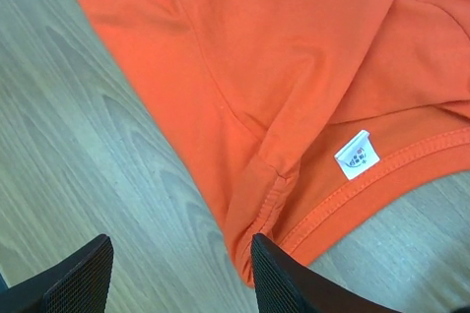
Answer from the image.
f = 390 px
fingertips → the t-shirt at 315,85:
0.186 meters
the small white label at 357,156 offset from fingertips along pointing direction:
0.117 meters
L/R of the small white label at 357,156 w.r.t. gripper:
Right
